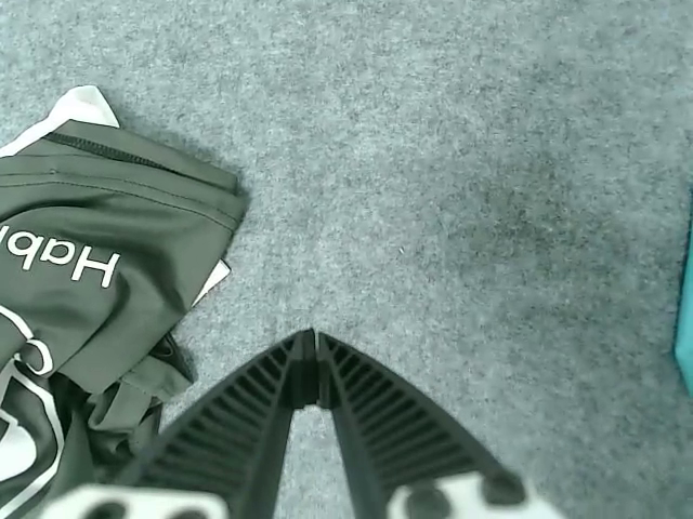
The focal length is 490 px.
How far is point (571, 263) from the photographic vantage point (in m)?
0.252

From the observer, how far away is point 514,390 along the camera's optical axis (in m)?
0.249

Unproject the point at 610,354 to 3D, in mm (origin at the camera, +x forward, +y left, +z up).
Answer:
(246, -133, -47)

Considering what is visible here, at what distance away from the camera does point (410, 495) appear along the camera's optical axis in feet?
0.247

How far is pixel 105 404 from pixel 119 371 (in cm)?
2.1

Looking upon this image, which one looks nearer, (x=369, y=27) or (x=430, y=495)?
(x=430, y=495)

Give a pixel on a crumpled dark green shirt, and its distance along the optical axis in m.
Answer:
(88, 271), 0.237 m

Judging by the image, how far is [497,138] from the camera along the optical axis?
0.263 meters

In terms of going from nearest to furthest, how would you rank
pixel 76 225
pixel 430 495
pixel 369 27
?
1. pixel 430 495
2. pixel 76 225
3. pixel 369 27

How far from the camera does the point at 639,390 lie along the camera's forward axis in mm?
242

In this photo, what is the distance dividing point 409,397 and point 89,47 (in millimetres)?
309

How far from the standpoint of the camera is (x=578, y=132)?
258mm

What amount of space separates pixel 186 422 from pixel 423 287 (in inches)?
7.15

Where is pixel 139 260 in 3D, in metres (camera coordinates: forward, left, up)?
(0.253, 0.106, 0.000)

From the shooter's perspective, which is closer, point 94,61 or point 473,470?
point 473,470

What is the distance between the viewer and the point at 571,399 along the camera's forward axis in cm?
24.5

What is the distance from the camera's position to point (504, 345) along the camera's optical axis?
9.92 inches

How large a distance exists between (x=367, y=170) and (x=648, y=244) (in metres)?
0.148
